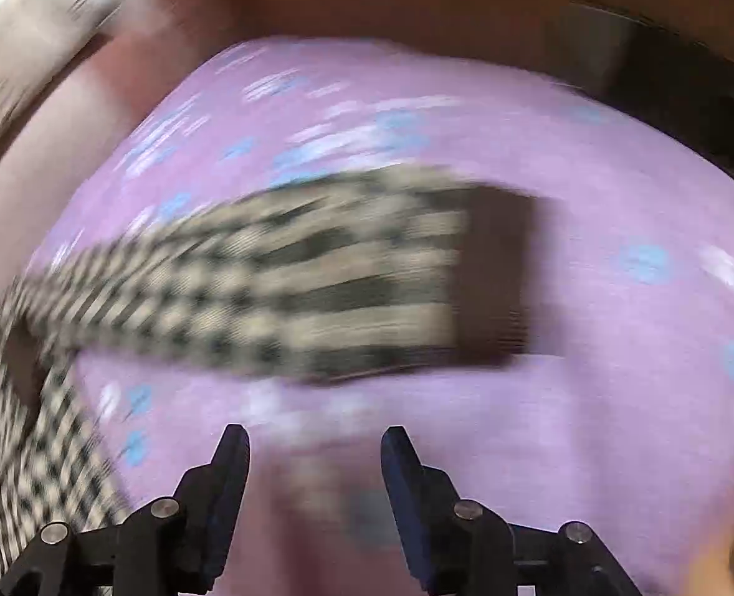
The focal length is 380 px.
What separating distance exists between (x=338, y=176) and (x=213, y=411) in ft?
0.486

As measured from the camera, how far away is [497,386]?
14.1 cm

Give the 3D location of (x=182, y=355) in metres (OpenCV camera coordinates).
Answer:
(-0.100, 0.031, 0.190)

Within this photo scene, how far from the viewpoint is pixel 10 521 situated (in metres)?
0.182

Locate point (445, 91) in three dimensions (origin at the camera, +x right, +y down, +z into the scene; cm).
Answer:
(6.1, -14.8, 24.4)

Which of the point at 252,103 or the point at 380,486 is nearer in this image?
the point at 380,486

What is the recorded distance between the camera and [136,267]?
0.754 ft

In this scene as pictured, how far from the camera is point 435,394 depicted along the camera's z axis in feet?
0.481

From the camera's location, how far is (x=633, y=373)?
125 millimetres

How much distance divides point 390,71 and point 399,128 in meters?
0.090

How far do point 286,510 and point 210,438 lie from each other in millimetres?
59

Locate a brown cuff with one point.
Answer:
(501,274)

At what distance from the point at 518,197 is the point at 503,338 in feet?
0.258

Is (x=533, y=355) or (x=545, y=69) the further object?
(x=545, y=69)

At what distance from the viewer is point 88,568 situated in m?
0.048

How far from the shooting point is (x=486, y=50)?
0.880ft

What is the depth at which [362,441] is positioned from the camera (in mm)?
146
